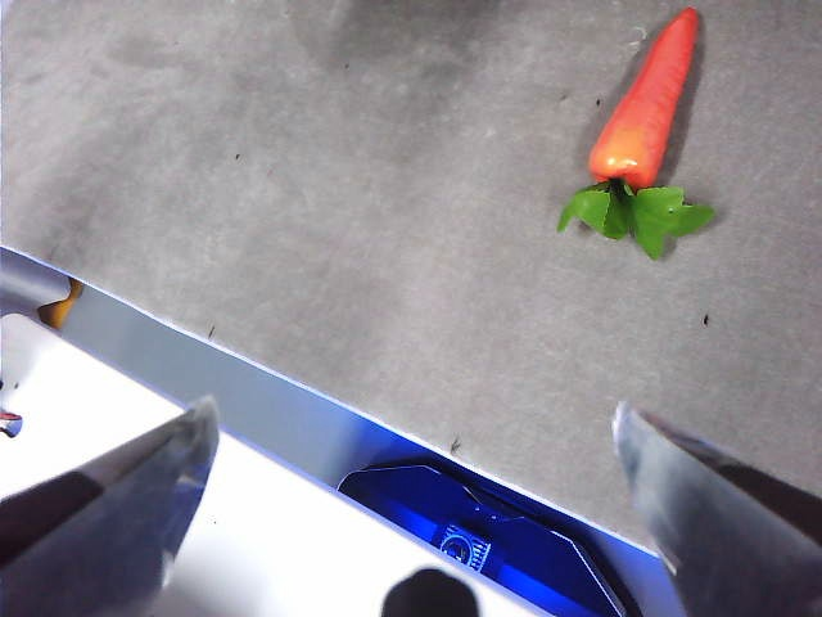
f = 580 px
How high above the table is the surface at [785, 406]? 0.0 centimeters
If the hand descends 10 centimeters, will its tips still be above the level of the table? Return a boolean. true
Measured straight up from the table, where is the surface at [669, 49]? 2.4 centimeters
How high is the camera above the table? 34.9 centimeters
